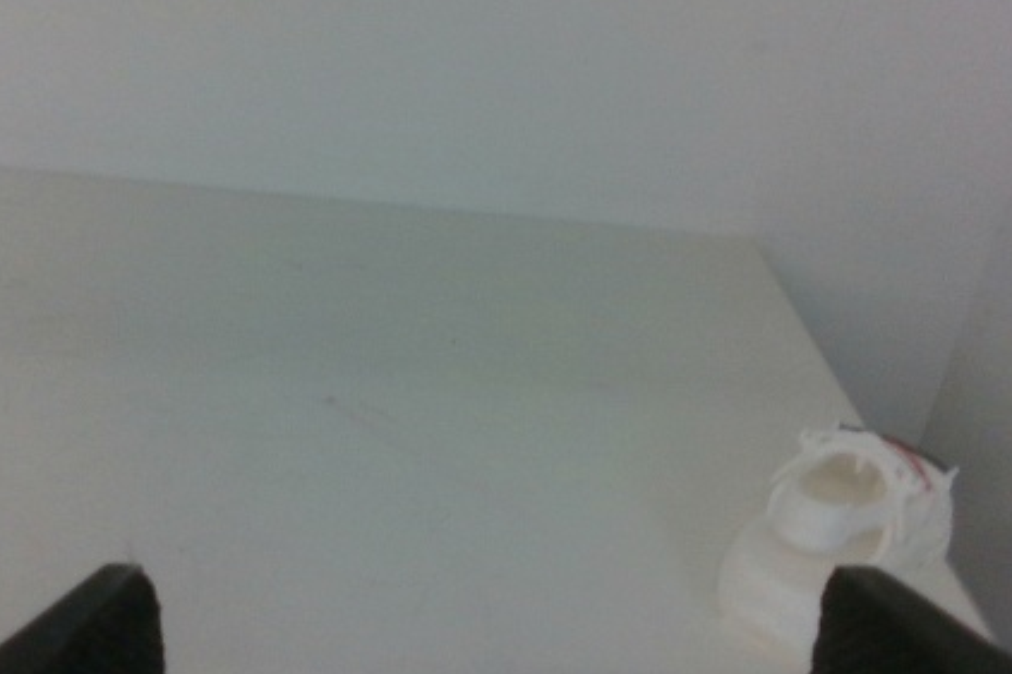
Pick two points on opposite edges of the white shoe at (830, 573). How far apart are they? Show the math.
True span ≈ 7.9 cm
Endpoints: (785, 650), (906, 446)
Span in pixels = √((906 - 785)² + (650 - 446)²) = 237 px
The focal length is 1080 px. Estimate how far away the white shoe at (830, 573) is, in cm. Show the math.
Depth = focal length · true span / span in pixels = 1080 · 7.9 / 237 = 36.0 cm
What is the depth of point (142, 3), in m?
0.611
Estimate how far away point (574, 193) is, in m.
0.674
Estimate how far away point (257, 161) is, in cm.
66.0
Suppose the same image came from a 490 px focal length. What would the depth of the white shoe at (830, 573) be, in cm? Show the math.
Depth = focal length · true span / span in pixels = 490 · 7.9 / 237 = 16.3 cm
